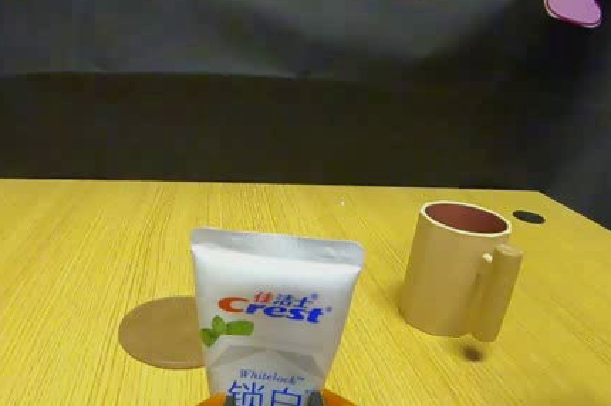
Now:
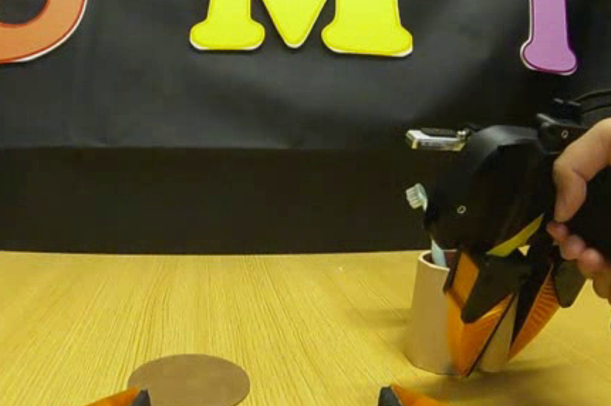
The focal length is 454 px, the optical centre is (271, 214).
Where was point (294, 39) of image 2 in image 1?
out of view
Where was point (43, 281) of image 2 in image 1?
[39, 214]
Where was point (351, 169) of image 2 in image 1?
[360, 102]
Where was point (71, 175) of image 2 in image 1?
[70, 103]
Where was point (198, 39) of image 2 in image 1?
out of view
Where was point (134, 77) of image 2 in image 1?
[136, 3]
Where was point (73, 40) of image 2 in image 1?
out of view
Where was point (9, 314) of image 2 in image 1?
[4, 250]
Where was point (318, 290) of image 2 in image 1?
[317, 228]
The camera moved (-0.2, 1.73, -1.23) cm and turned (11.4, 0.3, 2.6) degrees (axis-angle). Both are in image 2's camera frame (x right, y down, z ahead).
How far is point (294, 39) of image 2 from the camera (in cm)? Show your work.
Same point in image 1: out of view, so can't triangulate
Depth: about 62.9 cm
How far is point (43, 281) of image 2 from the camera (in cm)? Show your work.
Same point in image 1: (39, 214)
Lens distortion: too large to triangulate
Depth: about 48.7 cm
